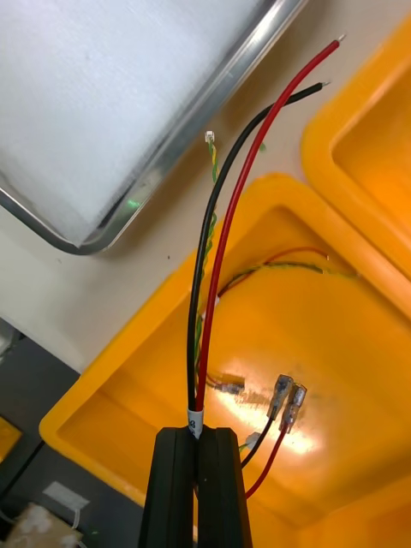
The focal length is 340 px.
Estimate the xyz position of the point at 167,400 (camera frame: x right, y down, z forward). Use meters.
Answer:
(-0.032, 0.129, 0.344)

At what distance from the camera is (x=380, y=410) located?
0.31m

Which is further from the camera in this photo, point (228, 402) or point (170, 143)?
point (228, 402)

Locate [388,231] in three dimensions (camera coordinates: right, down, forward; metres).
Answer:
(0.101, -0.022, 0.178)

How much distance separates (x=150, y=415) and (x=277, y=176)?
11.20 inches

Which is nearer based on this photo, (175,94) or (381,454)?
(175,94)

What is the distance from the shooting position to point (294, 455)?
13.70 inches

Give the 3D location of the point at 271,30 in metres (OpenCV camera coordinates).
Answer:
(0.039, -0.129, 0.177)

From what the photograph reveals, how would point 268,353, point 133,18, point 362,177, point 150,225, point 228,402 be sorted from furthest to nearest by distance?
1. point 228,402
2. point 268,353
3. point 150,225
4. point 362,177
5. point 133,18

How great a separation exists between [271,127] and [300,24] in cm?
5.9

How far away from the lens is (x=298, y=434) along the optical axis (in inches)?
13.17

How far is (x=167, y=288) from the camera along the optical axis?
0.21 metres

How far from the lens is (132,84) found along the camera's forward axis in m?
0.22

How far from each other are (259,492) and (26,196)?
15.28 inches

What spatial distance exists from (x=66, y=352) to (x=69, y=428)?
7.4cm

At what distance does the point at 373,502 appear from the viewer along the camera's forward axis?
13.72 inches

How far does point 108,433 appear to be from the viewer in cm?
33.0

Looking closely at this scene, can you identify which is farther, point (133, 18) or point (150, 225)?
point (150, 225)

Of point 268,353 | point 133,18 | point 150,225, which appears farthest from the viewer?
point 268,353

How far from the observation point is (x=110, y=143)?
237 mm

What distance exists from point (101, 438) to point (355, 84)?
0.34m

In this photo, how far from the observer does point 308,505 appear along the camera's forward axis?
379 mm

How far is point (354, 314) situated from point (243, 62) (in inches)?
7.86
